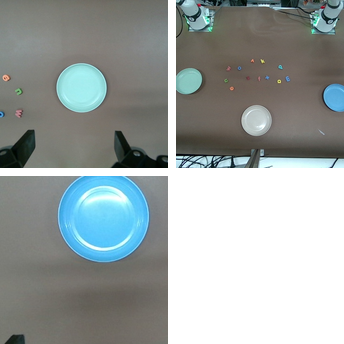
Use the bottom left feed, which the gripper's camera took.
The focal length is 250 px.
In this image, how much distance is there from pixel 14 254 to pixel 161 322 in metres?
0.384

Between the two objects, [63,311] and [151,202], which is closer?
[151,202]

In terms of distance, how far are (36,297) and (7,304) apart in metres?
0.073

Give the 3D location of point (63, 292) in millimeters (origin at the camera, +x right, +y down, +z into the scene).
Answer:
(-48, 76, 596)

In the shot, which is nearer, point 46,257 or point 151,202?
point 151,202

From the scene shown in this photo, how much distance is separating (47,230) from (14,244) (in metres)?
0.085

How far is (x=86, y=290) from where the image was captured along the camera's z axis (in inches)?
23.19

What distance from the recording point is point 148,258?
56.0 centimetres

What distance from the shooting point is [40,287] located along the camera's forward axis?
0.599 metres

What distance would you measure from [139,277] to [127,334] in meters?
0.144

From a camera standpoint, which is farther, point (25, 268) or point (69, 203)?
point (25, 268)

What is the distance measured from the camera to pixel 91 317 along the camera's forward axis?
601 millimetres

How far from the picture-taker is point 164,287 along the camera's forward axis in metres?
0.569

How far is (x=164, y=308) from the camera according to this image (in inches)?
22.79

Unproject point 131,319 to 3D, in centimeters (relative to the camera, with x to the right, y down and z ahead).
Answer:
(11.6, 14.4, 59.2)

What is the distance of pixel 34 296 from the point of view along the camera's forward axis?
1.984 ft

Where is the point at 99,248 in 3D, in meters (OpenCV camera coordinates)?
(0.037, -0.026, 0.559)

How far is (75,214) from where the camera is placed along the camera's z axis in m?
0.550

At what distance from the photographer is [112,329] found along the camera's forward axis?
1.975ft

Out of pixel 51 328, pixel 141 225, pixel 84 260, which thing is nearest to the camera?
pixel 141 225

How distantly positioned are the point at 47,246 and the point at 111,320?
0.235 metres

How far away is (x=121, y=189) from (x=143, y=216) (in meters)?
0.075

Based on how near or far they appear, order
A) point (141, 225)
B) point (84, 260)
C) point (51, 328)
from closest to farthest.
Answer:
point (141, 225)
point (84, 260)
point (51, 328)
